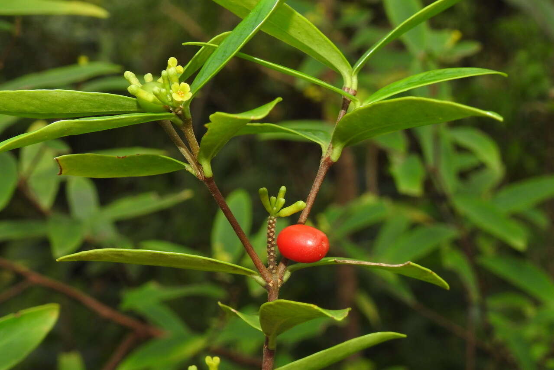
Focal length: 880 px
**How wide do my fingers need to spread to hold the yellow-green flower cluster @ (x=160, y=88)? In cm, please. Roughly is fine. Answer in JSON.**
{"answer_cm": 1}

**what length is the green leaf @ (x=157, y=260)
In cm, please. Roughly is fine. Answer in JSON.**
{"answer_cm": 4}

**How much does the glossy red fruit @ (x=303, y=243) measure along its longest side? In cm, please. Roughly is fine. Answer in JSON.**
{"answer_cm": 1}

**Can you tell how far the green leaf @ (x=157, y=260) is from the camera? In cm, please. Roughly is fine. Answer in JSON.**
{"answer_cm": 16}

